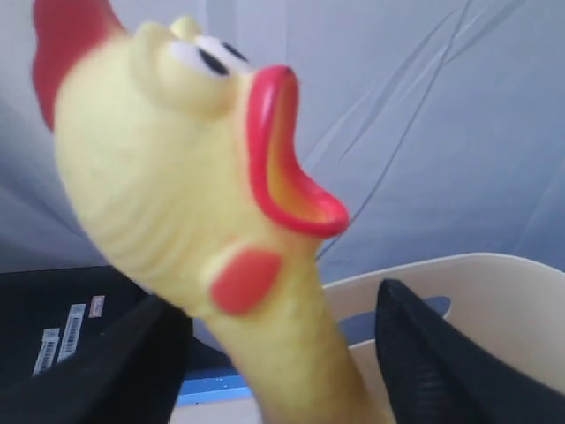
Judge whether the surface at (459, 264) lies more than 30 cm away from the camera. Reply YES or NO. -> NO.
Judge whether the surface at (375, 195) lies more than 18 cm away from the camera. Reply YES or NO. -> YES.
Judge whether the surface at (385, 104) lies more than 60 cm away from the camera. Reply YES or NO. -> NO.
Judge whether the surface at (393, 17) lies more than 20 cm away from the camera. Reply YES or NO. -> YES.
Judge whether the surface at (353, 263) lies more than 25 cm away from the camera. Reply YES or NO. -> YES.
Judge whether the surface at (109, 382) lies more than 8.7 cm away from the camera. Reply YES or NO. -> NO.
